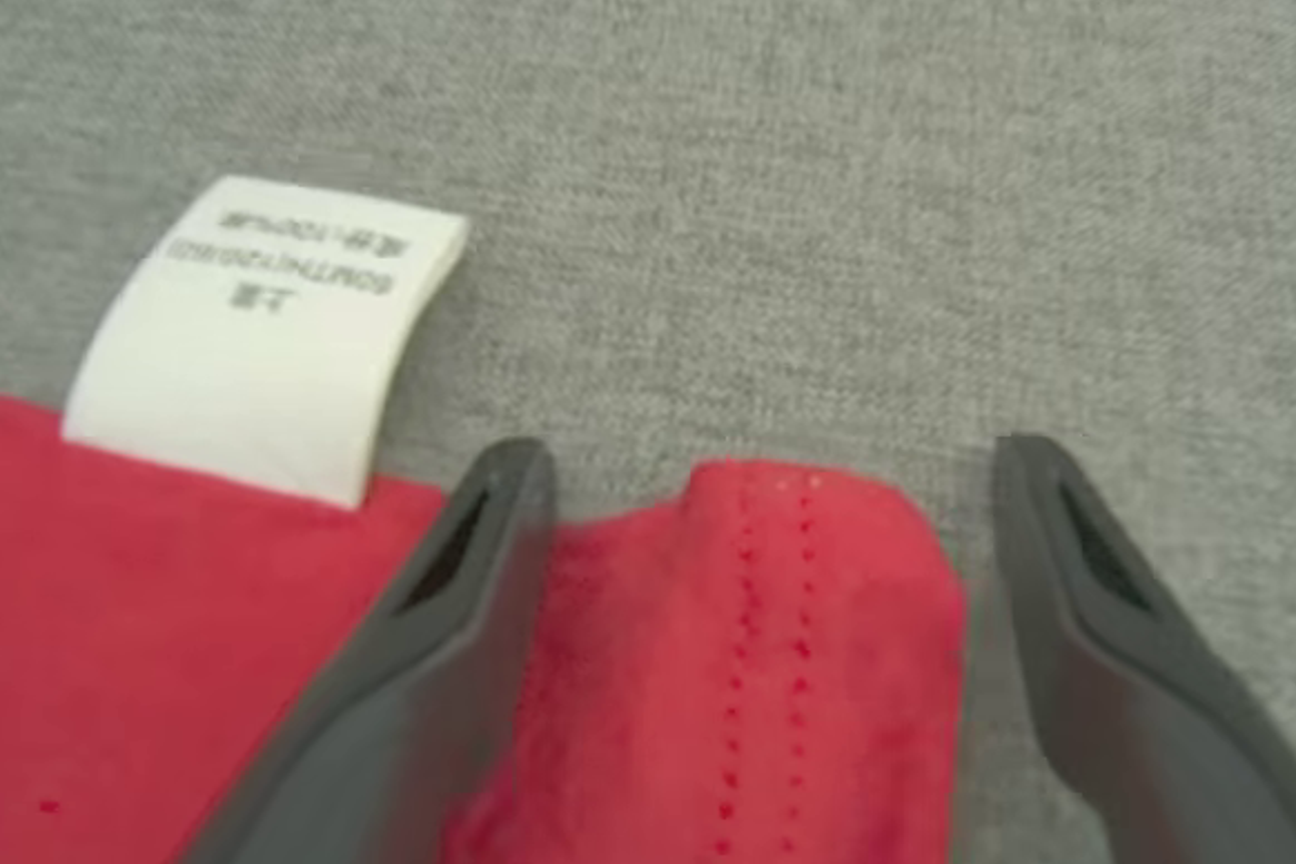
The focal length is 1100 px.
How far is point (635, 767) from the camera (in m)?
0.085
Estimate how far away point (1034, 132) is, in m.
0.126
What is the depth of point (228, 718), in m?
0.090
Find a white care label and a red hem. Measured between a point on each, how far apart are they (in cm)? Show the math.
White care label: at (268, 341), depth: about 9.7 cm
Red hem: at (747, 740), depth: about 8.6 cm
Offset across the image: about 5.3 cm
Depth offset = 9.7 - 8.6 = 1.1 cm
Straight-line distance = sqrt(offset across the image^2 + depth offset^2) = sqrt(5.3^2 + 1.1^2) = 5.4 cm
